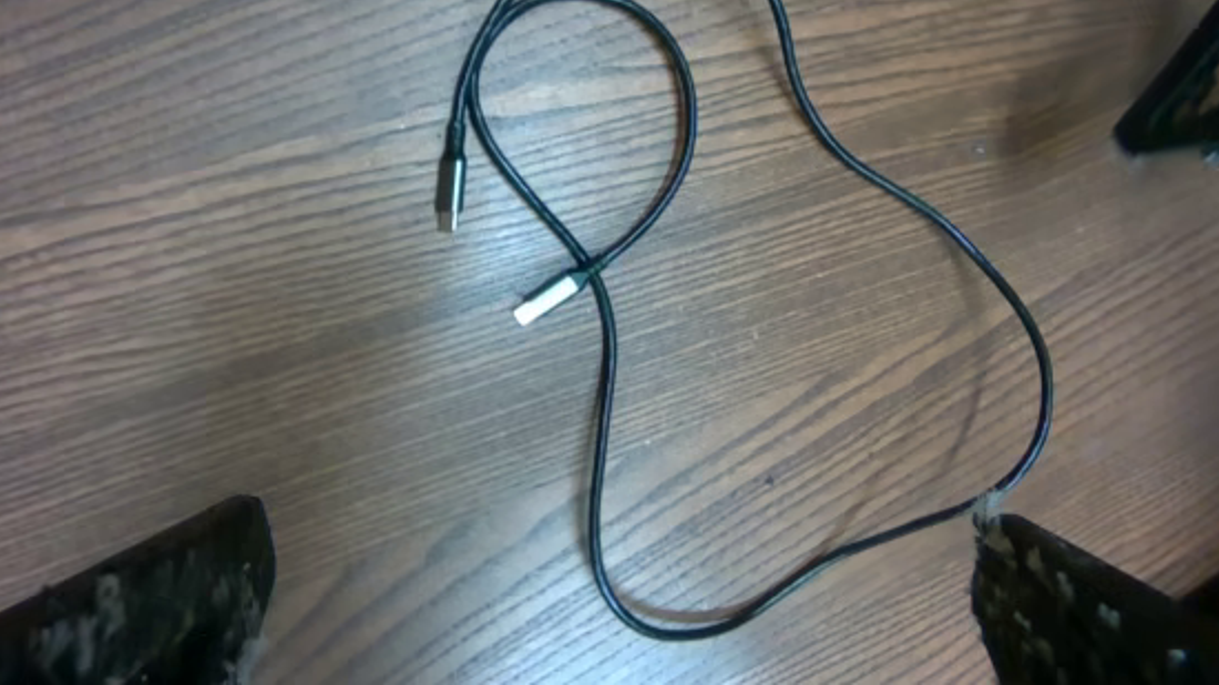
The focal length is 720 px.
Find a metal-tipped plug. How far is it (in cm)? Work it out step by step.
Pixel: (555, 293)
Edge pixels: (514, 317), (586, 273)
Size in pixels = √((586 - 514)² + (317 - 273)²) = 84 px
Real size ≈ 3.5 cm
Distance from the camera = focal length · real size / size in pixels = 720 · 3.5 / 84 = 30.0 cm
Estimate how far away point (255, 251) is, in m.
0.272
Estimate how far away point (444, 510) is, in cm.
29.6
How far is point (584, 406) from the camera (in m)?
0.310
